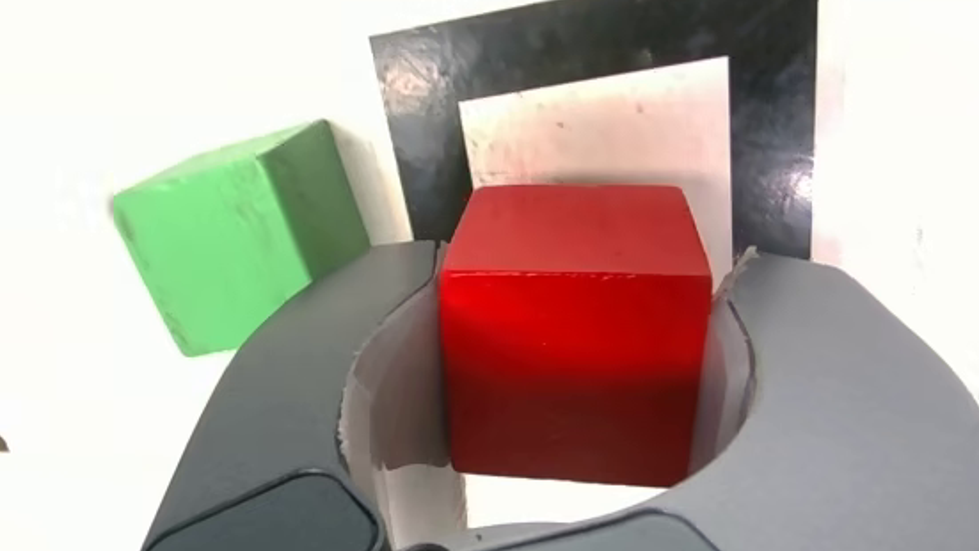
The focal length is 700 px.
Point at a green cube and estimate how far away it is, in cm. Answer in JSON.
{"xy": [231, 230], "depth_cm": 14.5}
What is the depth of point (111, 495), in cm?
24.5
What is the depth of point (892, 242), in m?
0.165
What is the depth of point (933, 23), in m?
0.144
